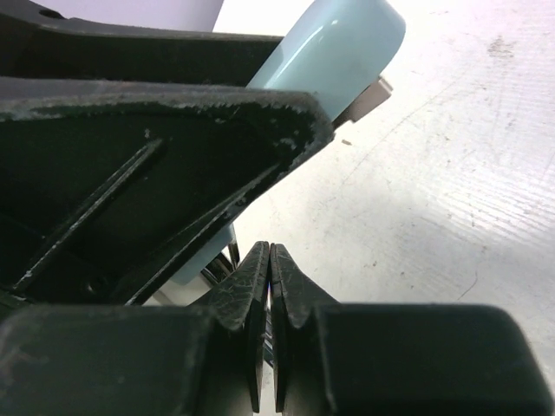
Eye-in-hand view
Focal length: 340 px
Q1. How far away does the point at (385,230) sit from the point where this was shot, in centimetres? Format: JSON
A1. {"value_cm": 26.3}

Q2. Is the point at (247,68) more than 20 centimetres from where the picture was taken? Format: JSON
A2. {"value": false}

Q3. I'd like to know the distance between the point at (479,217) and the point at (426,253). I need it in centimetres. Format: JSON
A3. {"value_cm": 4.1}

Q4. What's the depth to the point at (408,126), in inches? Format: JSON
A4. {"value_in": 10.5}

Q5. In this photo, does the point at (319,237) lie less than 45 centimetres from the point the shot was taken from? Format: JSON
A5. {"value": true}

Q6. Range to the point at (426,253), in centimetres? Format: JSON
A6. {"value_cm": 23.6}

